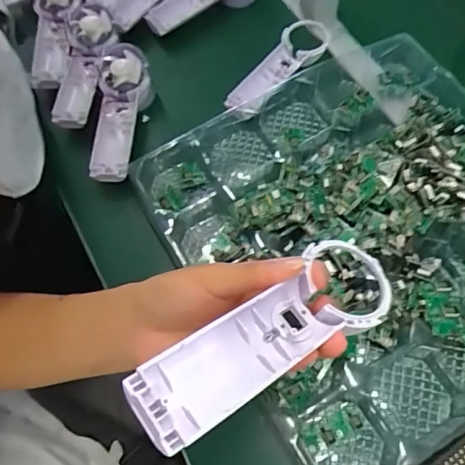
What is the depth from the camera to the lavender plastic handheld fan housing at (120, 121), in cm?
52.4
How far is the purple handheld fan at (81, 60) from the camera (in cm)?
55.6
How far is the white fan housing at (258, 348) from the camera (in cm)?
24.9
